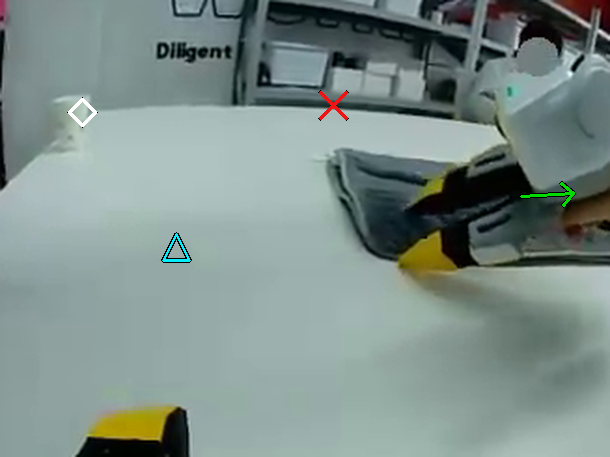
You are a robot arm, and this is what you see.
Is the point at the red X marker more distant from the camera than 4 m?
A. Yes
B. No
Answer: B
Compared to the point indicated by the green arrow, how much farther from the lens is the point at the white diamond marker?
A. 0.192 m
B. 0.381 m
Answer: B
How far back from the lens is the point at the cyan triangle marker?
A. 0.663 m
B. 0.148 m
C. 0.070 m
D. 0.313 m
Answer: D
